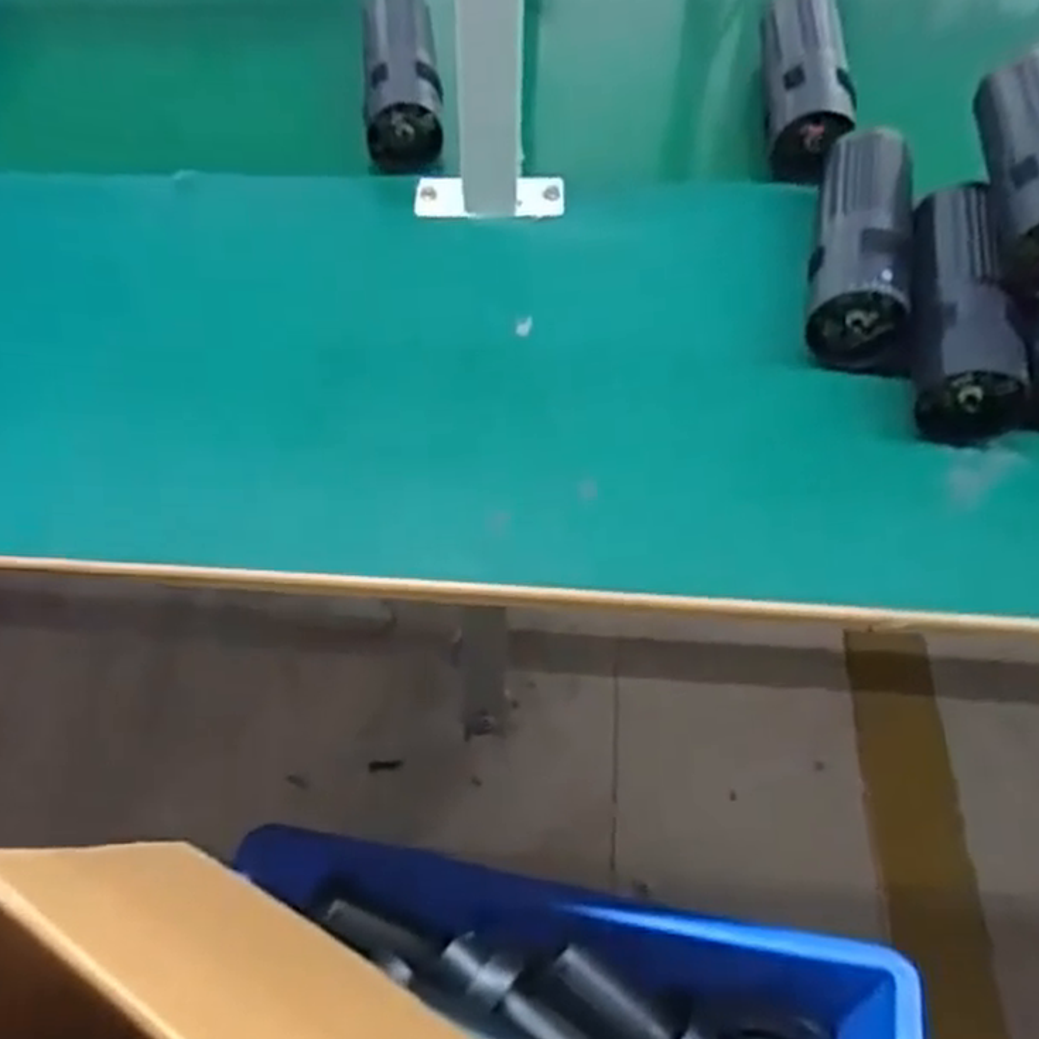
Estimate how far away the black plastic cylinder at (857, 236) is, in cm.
61.4
